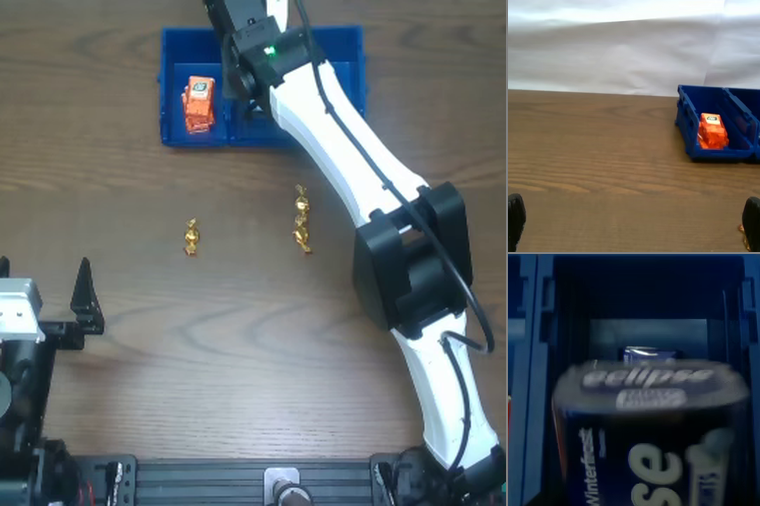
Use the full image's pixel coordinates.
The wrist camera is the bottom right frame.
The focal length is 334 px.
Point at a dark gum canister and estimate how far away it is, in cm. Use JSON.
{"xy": [650, 448], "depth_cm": 6.4}
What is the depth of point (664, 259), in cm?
15.1
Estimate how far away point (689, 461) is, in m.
0.07
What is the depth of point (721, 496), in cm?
6.8
